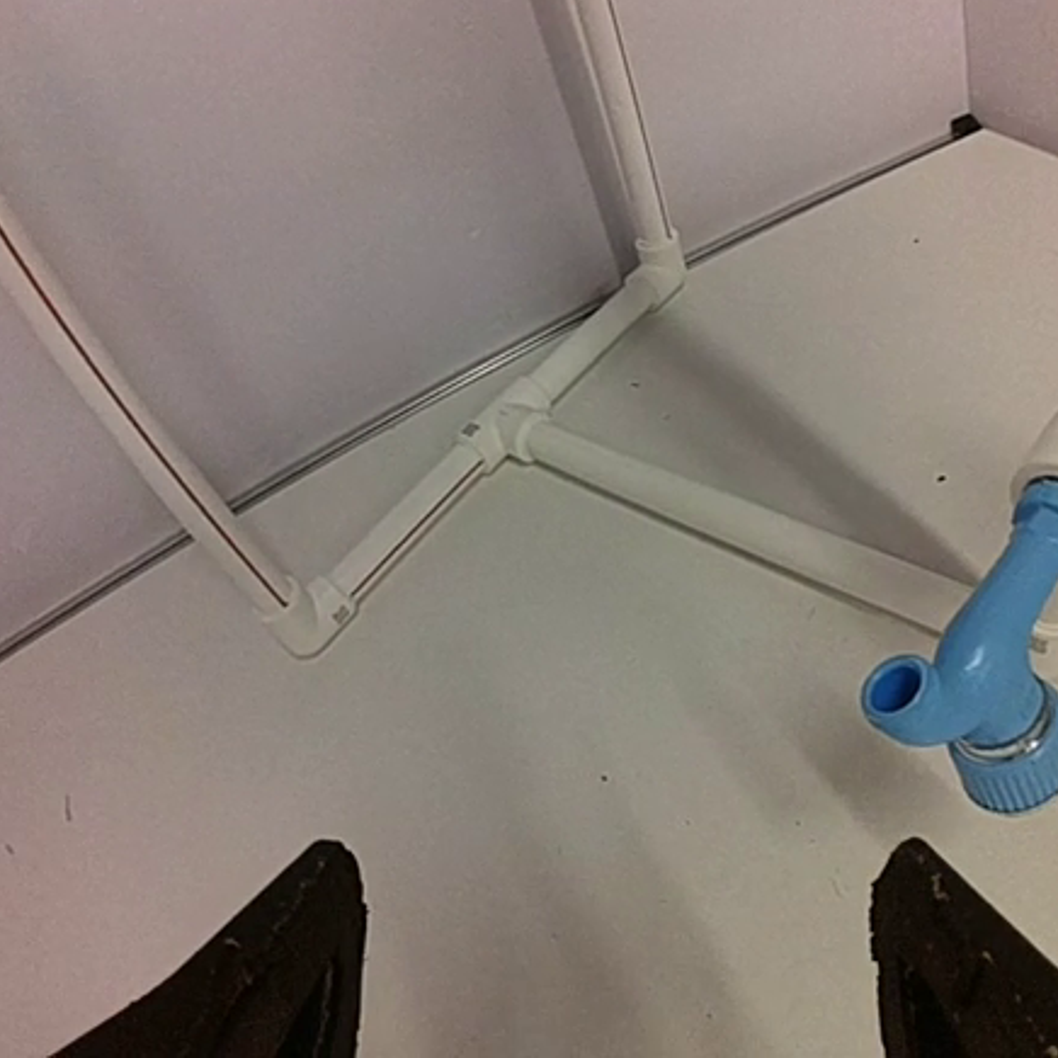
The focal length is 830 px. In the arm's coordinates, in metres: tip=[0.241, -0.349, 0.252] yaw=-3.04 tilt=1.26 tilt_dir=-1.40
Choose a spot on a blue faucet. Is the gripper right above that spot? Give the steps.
Blue faucet: at (979, 704)
Spot straight below the gripper: (759, 1054)
Offset right in the image ≈ 0.073 m
Offset up in the image ≈ 0.065 m
Image right, in the arm's axes = (cos(yaw), sin(yaw)) = (cos(-3.04), sin(-3.04)) = (-0.995, -0.101)
Image up, in the arm's axes = (-sin(yaw), cos(yaw)) = (0.101, -0.995)
Move = offset right * image right + offset up * image up = 0.073 * (-0.995, -0.101) + 0.065 * (0.101, -0.995) = (-0.066, -0.072) m
New position = tip + move = (0.241, -0.349) + (-0.066, -0.072) = (0.175, -0.421) m
Length of the move = sqrt((-0.066)^2 + (-0.072)^2) = 0.098 m
Lined up (within 0.02 m)? 0.098 >= 0.02, so no
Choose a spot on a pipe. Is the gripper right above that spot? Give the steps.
Pipe: at (789, 547)
Spot straight below the gripper: (759, 1054)
Offset right in the image ≈ 0.036 m
Offset up in the image ≈ 0.242 m
Image right, in the arm's axes = (cos(yaw), sin(yaw)) = (cos(-3.04), sin(-3.04)) = (-0.995, -0.101)
Image up, in the arm's axes = (-sin(yaw), cos(yaw)) = (0.101, -0.995)
Move = offset right * image right + offset up * image up = 0.036 * (-0.995, -0.101) + 0.242 * (0.101, -0.995) = (-0.011, -0.244) m
New position = tip + move = (0.241, -0.349) + (-0.011, -0.244) = (0.230, -0.593) m
Length of the move = sqrt((-0.011)^2 + (-0.244)^2) = 0.244 m
Lined up (within 0.02 m)? 0.244 >= 0.02, so no
